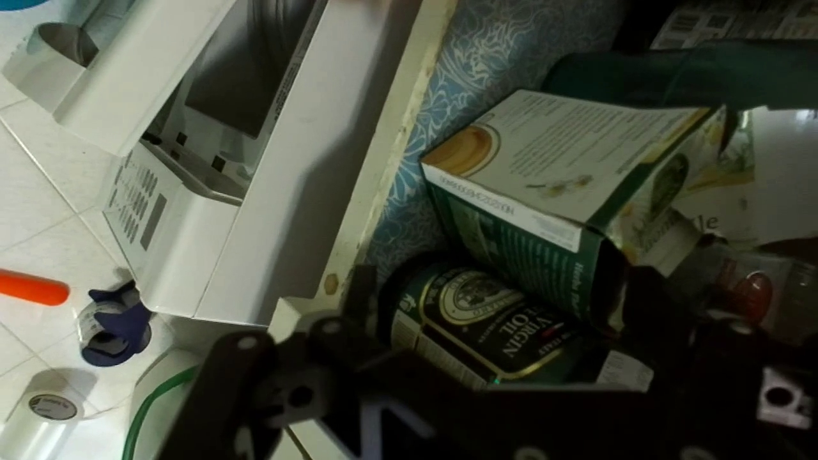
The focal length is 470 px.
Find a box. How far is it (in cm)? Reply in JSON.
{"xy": [558, 177], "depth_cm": 19.4}
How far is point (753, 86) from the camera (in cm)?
19.7
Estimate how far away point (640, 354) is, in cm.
17.5
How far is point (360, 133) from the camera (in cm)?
33.1
